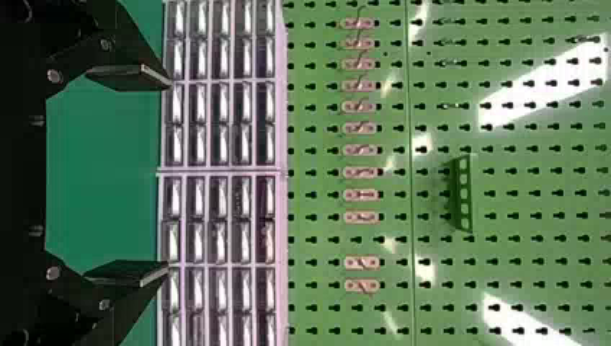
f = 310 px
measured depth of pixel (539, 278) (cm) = 66.6
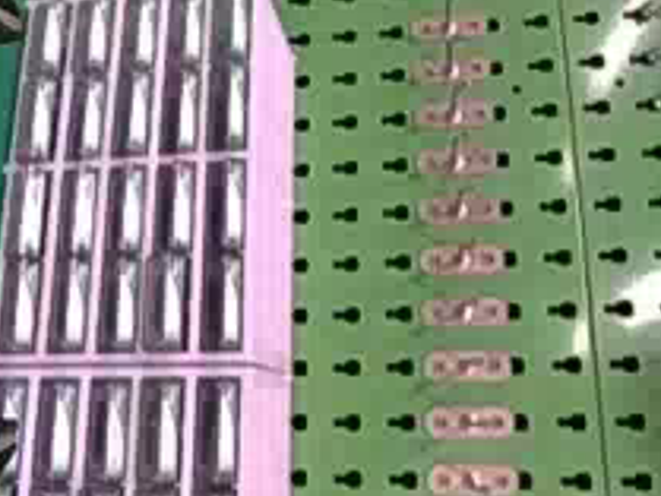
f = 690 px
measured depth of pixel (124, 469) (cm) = 49.7
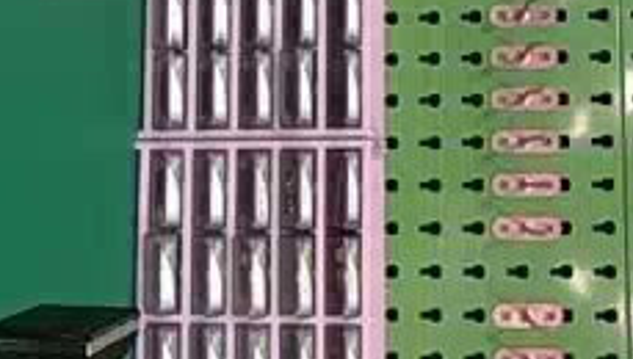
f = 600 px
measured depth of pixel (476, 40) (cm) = 67.6
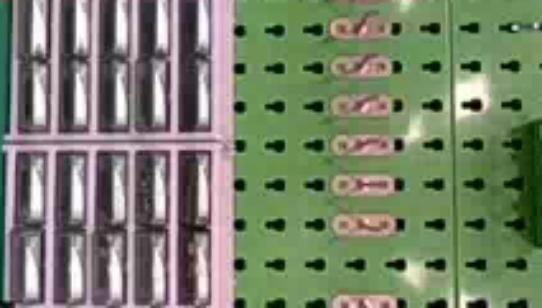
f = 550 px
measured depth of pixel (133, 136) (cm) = 55.0
